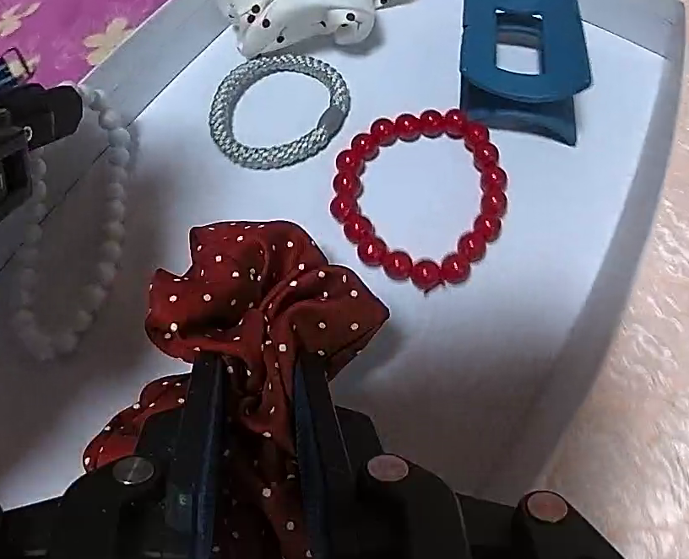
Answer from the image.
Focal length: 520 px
(1) am i right that the spot at (372, 546) is further from camera than the dark red dotted scrunchie at (267, 306)
(A) No
(B) Yes
Solution: A
(2) Q: distance between the spot at (268, 259) and the dark red dotted scrunchie at (267, 306)?
Solution: 0.5 inches.
(3) Tell me how far into the scene the spot at (485, 555) sits, measured from the camera.
(A) 1.3 inches
(B) 2.7 inches
Solution: B
